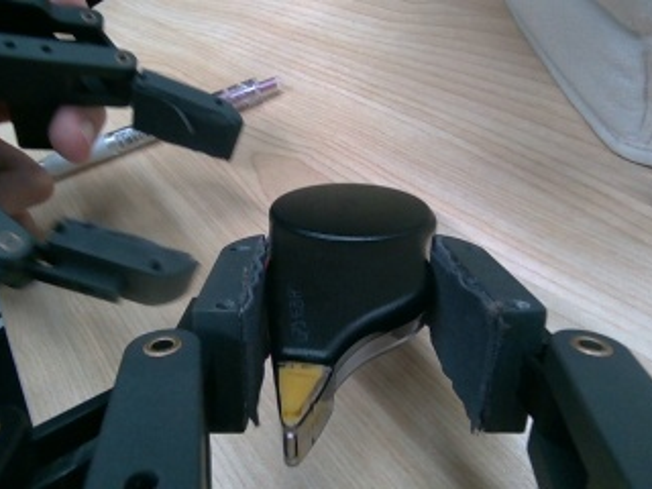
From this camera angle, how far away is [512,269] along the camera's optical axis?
13.3 centimetres

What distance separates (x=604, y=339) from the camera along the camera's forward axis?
6.9 cm

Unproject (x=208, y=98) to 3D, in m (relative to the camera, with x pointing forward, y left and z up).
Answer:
(0.160, 0.043, 0.053)

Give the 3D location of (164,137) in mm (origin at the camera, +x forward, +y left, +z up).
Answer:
(170, 63, 42)

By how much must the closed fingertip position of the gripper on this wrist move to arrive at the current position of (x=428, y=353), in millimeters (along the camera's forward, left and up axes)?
(12, -23, -24)

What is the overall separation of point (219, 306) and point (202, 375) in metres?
0.01

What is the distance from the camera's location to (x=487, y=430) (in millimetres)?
75

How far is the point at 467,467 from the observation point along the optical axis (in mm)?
106

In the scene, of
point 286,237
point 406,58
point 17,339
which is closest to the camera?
point 286,237

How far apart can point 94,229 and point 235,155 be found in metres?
0.09

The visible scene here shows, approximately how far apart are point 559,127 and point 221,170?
13.7cm

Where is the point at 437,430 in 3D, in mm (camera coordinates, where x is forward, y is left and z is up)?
(112, -28, -47)

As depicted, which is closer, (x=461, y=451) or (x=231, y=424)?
(x=231, y=424)

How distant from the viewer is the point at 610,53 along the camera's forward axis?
0.12 meters

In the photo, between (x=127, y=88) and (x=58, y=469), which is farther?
(x=127, y=88)

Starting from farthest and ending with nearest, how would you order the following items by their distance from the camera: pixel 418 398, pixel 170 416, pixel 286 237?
pixel 418 398, pixel 286 237, pixel 170 416

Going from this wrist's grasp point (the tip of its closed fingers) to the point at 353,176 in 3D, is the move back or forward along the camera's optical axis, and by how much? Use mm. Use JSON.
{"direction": "forward", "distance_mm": 62}

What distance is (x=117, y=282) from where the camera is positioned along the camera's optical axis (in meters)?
0.12

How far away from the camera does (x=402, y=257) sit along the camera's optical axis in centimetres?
9.1

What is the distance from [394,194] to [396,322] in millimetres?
37

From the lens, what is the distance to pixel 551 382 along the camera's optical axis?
0.07 metres

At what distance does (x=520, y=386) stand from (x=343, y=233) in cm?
4.2

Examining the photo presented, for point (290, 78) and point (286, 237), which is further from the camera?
point (290, 78)

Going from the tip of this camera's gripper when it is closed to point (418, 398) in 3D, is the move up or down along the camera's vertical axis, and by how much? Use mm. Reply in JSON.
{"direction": "down", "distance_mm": 34}

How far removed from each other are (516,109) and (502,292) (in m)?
0.12

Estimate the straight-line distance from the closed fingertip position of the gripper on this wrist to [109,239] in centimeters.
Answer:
6.7

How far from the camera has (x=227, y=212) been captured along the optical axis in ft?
0.60
